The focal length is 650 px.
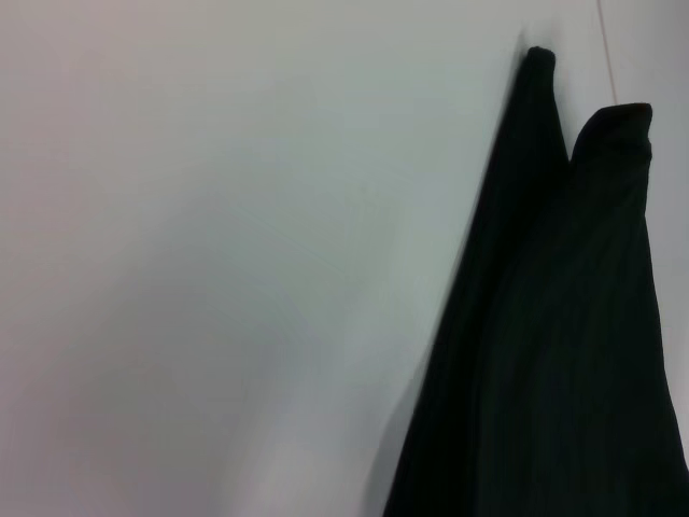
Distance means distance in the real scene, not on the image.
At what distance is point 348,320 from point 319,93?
60 mm

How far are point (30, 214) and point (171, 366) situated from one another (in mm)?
40

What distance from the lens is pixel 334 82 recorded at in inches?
6.60

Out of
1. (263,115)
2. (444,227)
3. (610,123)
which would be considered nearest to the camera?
(263,115)

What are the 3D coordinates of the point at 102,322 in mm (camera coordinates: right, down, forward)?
(-41, 11, 116)

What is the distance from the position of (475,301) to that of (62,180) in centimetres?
17.1

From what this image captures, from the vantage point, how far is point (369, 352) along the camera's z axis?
0.19 metres

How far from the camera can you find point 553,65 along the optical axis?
0.30 meters

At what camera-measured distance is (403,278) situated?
0.20 metres

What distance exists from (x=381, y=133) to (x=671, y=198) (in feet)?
1.59

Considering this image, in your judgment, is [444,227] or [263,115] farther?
[444,227]

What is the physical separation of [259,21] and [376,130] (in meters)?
0.05

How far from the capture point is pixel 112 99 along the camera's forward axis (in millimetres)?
116

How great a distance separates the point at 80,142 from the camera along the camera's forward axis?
111mm

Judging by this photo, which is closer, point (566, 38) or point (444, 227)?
point (444, 227)

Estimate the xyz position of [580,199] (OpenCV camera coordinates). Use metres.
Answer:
(0.107, -0.027, 0.290)

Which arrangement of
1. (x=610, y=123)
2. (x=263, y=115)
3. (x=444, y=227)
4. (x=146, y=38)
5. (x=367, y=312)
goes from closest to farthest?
(x=146, y=38), (x=263, y=115), (x=367, y=312), (x=444, y=227), (x=610, y=123)

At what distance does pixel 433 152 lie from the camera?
21.5 centimetres

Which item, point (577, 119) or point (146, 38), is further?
point (577, 119)

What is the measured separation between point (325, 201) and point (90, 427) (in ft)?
0.26

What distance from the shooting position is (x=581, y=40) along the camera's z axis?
34.5 centimetres

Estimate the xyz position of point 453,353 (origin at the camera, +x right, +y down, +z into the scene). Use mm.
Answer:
(41, 33, 232)

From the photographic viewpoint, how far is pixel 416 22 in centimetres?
20.2
